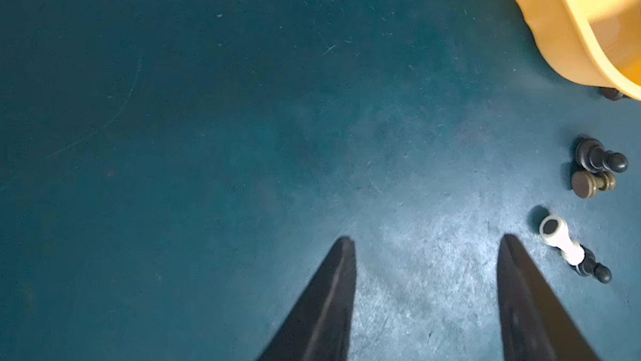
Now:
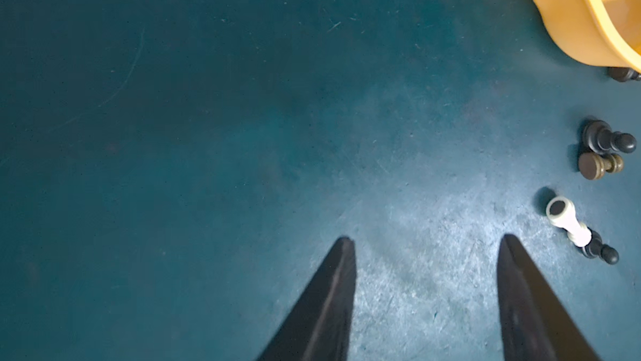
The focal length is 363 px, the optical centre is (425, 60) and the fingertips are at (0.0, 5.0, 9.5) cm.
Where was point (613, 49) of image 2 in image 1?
[600, 71]
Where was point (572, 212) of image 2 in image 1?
[565, 230]
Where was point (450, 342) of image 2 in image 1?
out of view
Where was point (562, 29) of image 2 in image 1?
[553, 50]
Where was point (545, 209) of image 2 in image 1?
[539, 227]
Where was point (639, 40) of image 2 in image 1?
[626, 61]
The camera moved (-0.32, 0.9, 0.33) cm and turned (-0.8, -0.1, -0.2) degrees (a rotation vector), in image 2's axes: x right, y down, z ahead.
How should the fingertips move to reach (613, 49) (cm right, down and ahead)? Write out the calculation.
Match in image 1: (600, 71)
Lens distortion: small
Corrected for the turn = (600, 71) rotated by (0.8, 0.1, 0.2) degrees = (601, 67)
Shift in y = 67 - 49 = 18 px
Pixels from centre = 67 - 60 = 7 px
Depth = (focal length * move down - pixels from centre * move ahead) / shift = (363 * 0.9 - 7 * 0.33) / 18 = (326.7 - 2.31) / 18 = 324.39 / 18 = 18.0 cm
Right of the camera = (x - centre x) * depth / focal length = (613 - 425) * 18.0 / 363 = 9.3 cm
Down from the camera = (y - centre y) * depth / focal length = (49 - 60) * 18.0 / 363 = -0.5 cm
Offset = (right, down, depth) - fingertips = (9.3, -0.5, 18.0) - (0.0, 5.0, 9.5) = (9.3, -5.5, 8.5) cm
Between the fingers? no
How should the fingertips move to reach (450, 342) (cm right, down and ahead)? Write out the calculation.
Match in image 1: out of view, so can't triangulate
Depth ≈ 20.4 cm
Right of the camera ≈ 1.4 cm
Down from the camera ≈ 14.9 cm
Offset = (right, down, depth) - fingertips = (1.4, 14.9, 20.4) - (0.0, 5.0, 9.5) = (1.4, 9.9, 10.9) cm
Between the fingers? no
